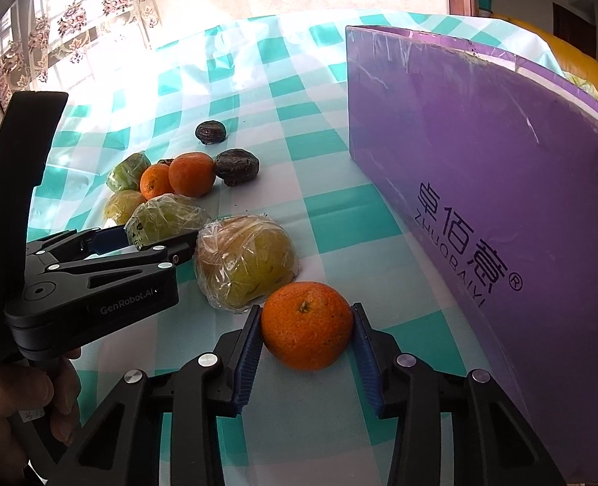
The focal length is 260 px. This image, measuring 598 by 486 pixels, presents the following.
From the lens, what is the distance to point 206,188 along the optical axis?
0.210 metres

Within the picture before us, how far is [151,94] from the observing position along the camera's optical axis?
1.290ft

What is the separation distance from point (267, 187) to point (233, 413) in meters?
0.178

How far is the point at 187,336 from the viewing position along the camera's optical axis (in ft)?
0.435

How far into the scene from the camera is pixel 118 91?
0.375 m

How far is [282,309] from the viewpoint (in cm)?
10.2

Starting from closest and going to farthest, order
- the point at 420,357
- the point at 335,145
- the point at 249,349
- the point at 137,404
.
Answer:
the point at 137,404, the point at 249,349, the point at 420,357, the point at 335,145

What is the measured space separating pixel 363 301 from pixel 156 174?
0.669 ft

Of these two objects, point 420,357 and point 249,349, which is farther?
point 420,357

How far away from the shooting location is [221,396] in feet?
0.205

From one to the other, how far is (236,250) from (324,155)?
0.476 ft

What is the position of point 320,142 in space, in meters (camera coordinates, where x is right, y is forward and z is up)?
(0.022, 0.249, 0.104)

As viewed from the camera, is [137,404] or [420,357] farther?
[420,357]

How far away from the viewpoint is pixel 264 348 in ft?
0.403

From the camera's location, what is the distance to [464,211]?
85mm

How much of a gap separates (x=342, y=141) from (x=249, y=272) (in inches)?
7.16

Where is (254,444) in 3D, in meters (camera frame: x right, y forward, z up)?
(-0.022, 0.091, -0.094)

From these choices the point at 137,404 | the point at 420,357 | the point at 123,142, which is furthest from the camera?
the point at 123,142

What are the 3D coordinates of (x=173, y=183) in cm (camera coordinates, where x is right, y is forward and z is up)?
(-11.1, 20.2, 5.3)

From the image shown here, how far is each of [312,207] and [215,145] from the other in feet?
0.597

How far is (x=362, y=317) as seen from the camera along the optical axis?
0.334ft

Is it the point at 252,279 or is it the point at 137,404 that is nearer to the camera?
the point at 137,404

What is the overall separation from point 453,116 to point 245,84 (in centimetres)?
45.5
